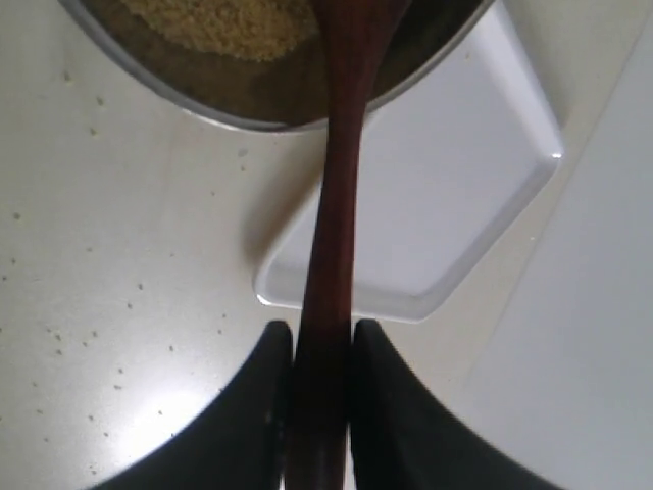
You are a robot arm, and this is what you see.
Comparing the round metal bowl near column 195, row 107 with the table near column 103, row 256, the nearer to the camera is the round metal bowl.
Looking at the glossy dark wooden spoon near column 342, row 195 and the flat white tray near column 449, row 204, the one further back is the flat white tray.
The distance from the camera to the spot at column 638, row 95 comes out to 415 mm.
